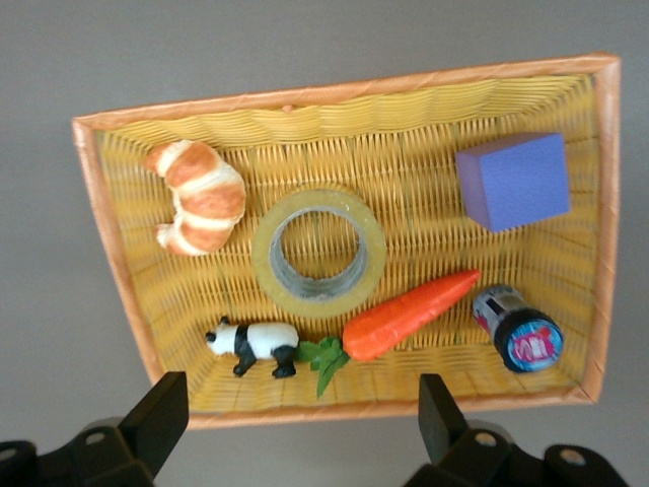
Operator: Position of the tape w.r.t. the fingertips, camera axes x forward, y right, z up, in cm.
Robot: (17.7, -1.3, 2.2)
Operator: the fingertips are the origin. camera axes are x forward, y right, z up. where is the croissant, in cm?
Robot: (14.7, -8.6, 11.2)
